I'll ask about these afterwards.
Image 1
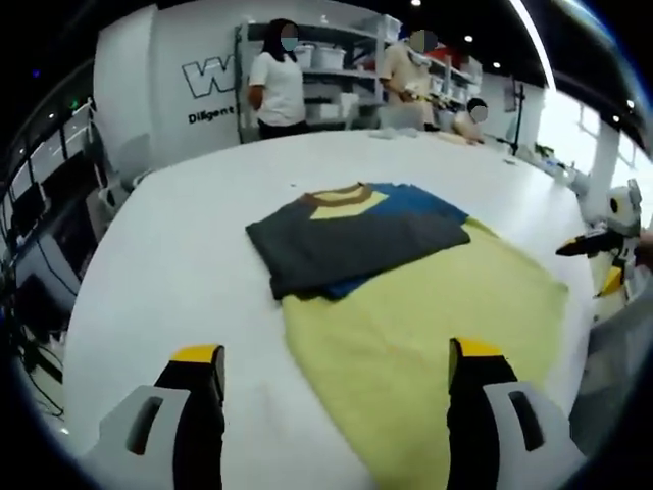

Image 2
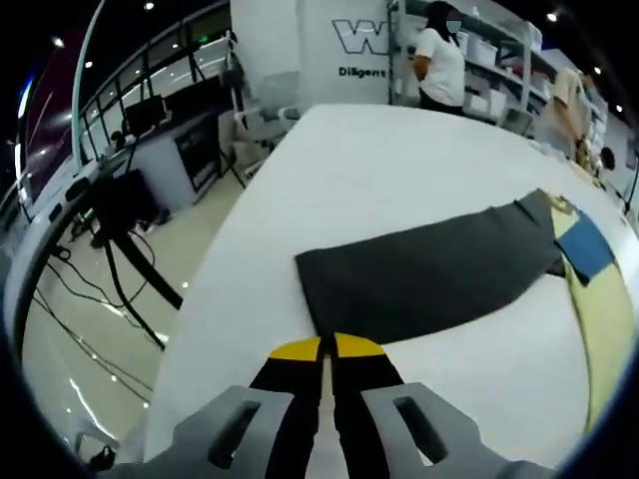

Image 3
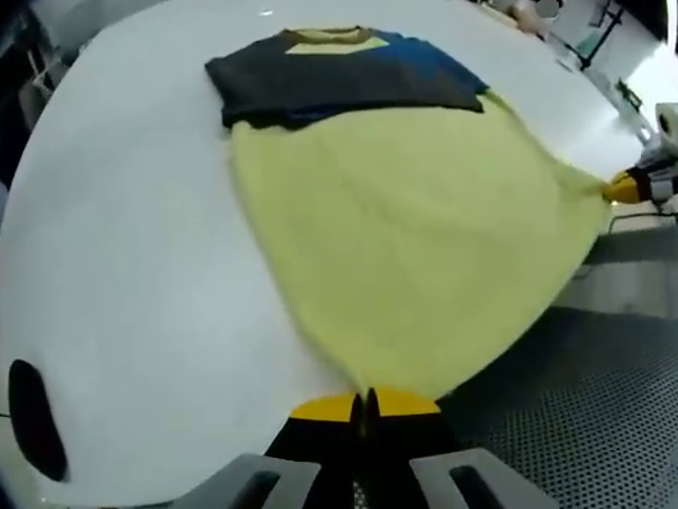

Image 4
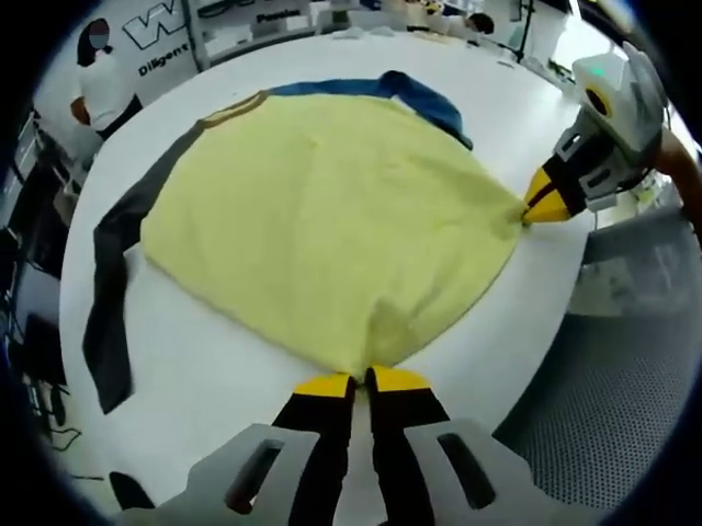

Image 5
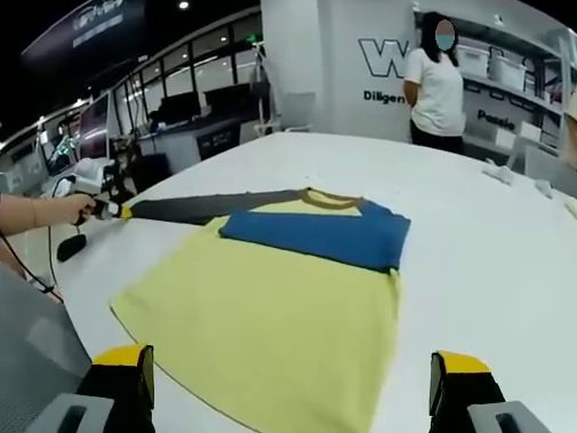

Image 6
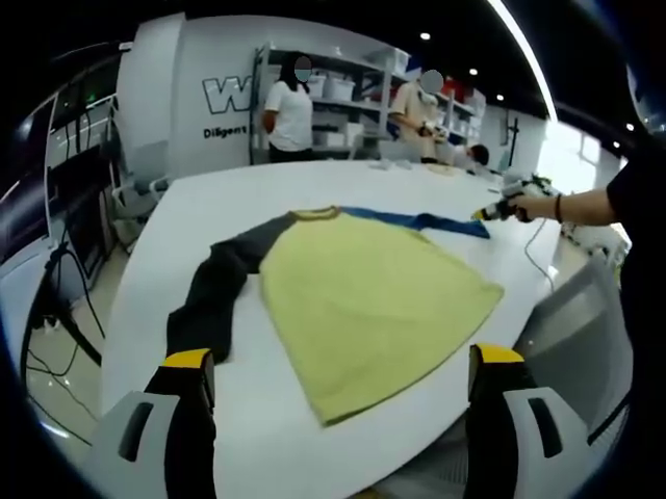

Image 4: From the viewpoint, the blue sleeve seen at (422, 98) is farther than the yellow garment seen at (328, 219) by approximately 9.4 cm.
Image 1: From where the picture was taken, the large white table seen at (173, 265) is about 24.0 cm away.
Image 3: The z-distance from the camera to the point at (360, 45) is 28.5 cm.
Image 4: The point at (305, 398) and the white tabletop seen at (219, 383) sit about 9.3 cm from each other.
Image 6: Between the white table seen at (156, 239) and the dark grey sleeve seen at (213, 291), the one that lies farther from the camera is the white table.
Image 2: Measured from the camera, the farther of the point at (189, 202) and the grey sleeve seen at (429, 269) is the point at (189, 202).
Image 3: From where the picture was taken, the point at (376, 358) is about 12.1 cm away.
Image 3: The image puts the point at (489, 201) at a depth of 17.5 cm.
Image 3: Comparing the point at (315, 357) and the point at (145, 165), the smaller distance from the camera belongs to the point at (315, 357).
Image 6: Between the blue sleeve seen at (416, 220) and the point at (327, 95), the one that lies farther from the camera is the point at (327, 95).
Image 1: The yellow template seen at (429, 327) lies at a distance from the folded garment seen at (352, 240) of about 14.1 cm.
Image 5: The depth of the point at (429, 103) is 118.1 cm.
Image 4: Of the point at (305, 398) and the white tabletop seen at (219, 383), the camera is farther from the white tabletop seen at (219, 383).
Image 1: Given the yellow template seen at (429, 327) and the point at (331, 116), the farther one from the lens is the point at (331, 116).
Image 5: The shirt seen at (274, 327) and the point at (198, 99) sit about 324.4 cm from each other.
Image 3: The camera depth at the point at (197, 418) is 11.8 cm.
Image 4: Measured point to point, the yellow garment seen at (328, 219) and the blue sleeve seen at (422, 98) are 25.9 cm apart.
